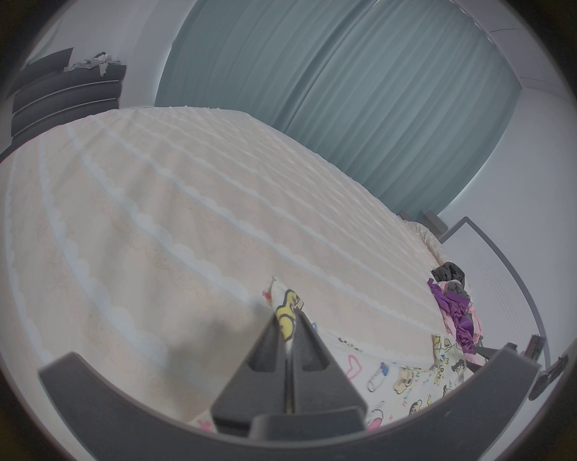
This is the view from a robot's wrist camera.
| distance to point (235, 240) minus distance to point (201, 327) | 3 inches |
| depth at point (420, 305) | 12 inches |
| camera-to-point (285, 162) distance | 18 inches |
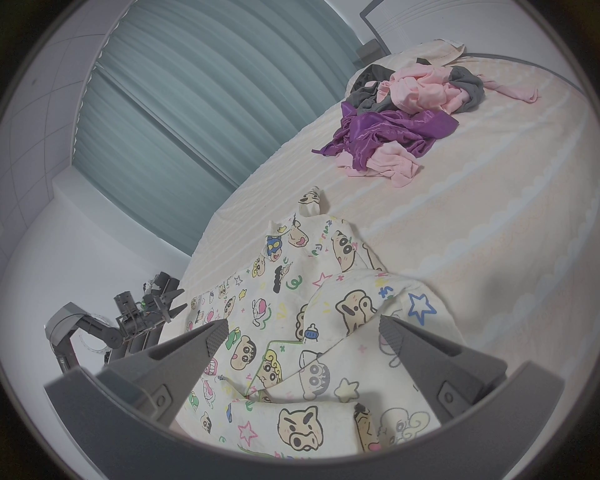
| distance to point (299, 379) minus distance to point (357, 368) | 1 inch |
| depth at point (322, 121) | 30 inches |
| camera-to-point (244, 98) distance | 40 inches |
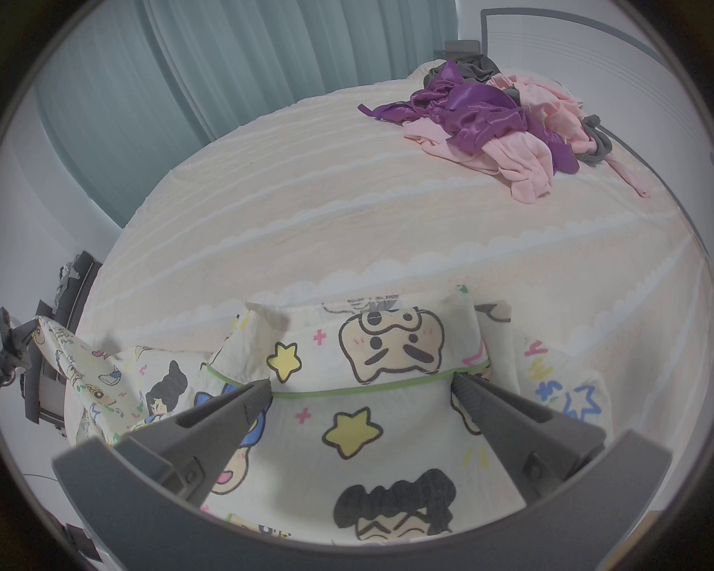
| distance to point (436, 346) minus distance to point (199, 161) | -16 inches |
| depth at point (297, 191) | 7 inches |
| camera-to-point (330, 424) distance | 3 inches |
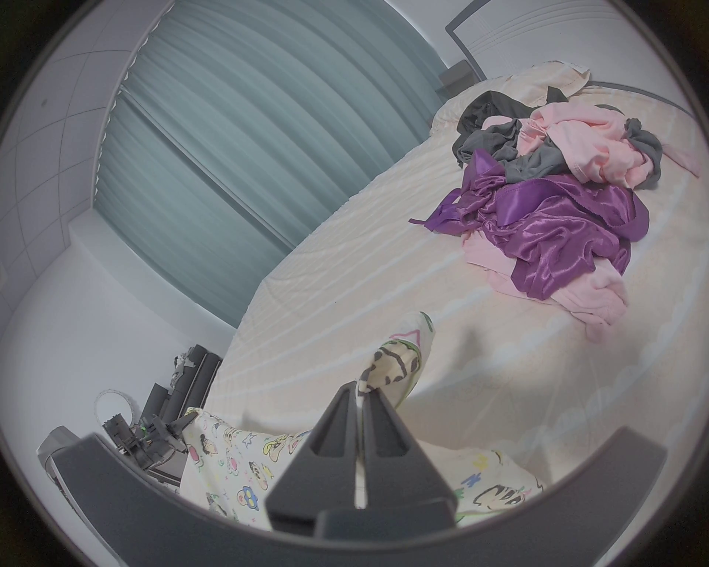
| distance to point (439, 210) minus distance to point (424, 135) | -28 inches |
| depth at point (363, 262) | 17 inches |
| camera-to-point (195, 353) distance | 68 inches |
